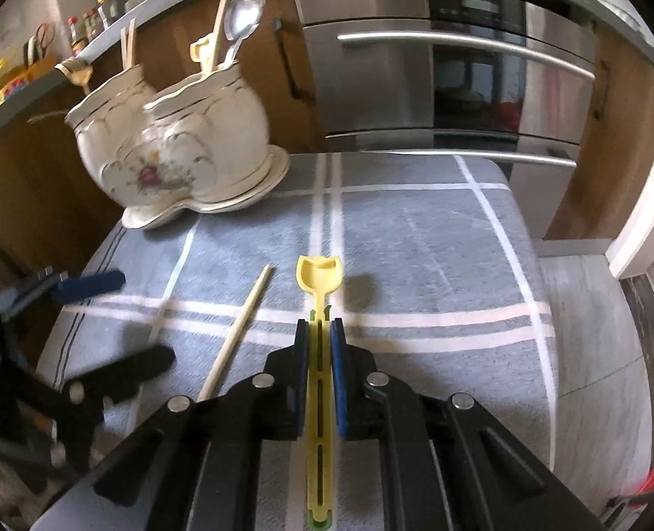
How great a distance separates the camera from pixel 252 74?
36.4cm

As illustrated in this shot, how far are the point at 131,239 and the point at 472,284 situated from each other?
1.022 ft

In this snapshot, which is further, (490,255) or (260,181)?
(260,181)

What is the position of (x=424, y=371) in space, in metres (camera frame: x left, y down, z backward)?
(-0.049, 0.052, -0.121)

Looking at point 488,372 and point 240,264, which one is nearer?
point 488,372

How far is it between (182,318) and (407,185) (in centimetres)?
19.7

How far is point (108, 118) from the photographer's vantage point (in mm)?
133

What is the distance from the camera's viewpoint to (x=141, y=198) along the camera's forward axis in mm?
191

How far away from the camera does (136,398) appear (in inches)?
5.07

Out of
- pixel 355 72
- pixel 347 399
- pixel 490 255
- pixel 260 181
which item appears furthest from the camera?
pixel 355 72

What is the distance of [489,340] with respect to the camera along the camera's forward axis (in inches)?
4.83

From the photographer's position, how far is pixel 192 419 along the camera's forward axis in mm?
60

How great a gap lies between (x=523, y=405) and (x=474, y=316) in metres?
0.058

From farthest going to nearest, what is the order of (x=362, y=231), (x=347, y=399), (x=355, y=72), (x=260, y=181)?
(x=355, y=72), (x=260, y=181), (x=362, y=231), (x=347, y=399)

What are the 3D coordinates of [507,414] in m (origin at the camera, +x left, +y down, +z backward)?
(-0.089, 0.073, -0.096)

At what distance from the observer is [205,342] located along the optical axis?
151 millimetres

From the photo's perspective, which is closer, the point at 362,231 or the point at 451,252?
the point at 451,252

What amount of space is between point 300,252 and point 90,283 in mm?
153

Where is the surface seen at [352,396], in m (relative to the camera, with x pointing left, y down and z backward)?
(-0.008, 0.039, -0.075)

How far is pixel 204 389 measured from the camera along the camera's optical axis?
13.0cm

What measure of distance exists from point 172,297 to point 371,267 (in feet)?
0.472

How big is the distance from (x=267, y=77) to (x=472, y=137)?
0.391 metres

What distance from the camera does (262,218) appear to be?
0.212 metres
